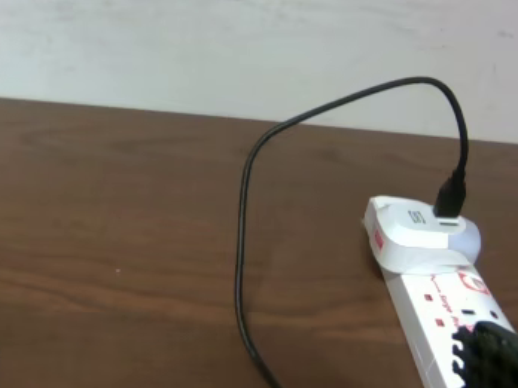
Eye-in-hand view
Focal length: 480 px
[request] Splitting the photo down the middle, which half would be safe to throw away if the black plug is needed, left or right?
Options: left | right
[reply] left
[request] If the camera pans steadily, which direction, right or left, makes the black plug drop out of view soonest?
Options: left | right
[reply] left
